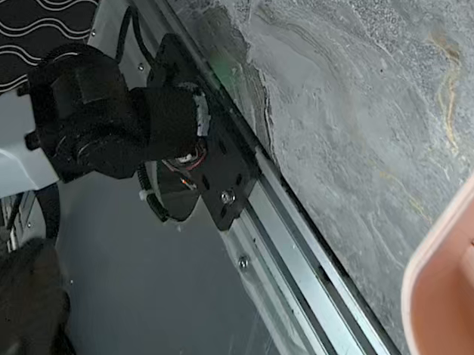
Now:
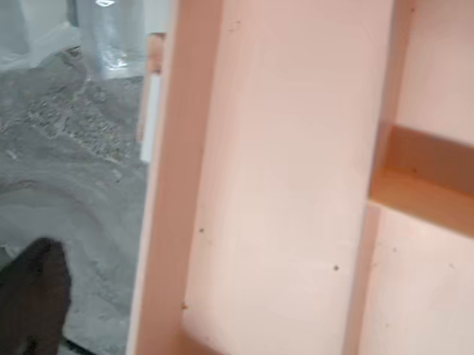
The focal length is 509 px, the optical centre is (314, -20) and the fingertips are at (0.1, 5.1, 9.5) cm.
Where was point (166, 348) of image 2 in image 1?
[445, 279]
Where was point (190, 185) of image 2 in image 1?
out of view
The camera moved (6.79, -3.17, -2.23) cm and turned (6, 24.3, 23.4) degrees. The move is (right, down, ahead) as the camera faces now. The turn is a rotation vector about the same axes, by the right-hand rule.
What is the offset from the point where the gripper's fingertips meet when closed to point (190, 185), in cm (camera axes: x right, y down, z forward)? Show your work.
In image 1: out of view, so can't triangulate
Depth by eye ≈ 20.2 cm
Right of the camera ≈ -4.9 cm
Down from the camera ≈ 7.6 cm
From the fingertips = (right, down, depth) - fingertips = (-4.9, 7.6, 20.2) - (0.1, 5.1, 9.5) = (-5.0, 2.5, 10.7) cm
Between the fingers? no
